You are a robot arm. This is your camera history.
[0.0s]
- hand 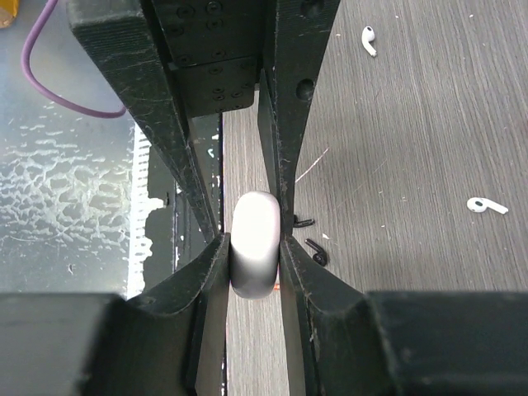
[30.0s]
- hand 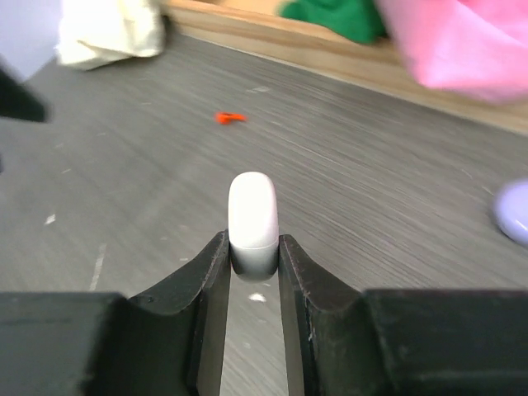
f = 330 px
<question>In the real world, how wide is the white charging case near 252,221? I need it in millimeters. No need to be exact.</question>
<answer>21</answer>
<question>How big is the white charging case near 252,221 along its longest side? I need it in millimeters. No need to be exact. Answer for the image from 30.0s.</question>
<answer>47</answer>
